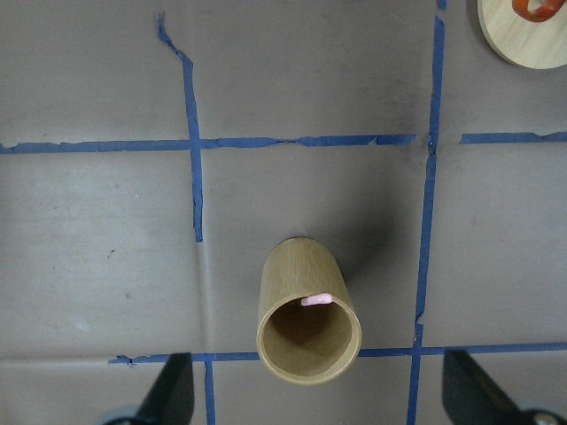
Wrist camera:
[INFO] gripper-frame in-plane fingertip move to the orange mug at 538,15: right 16.3 centimeters and up 18.3 centimeters
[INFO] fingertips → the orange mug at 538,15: 28.1 centimeters
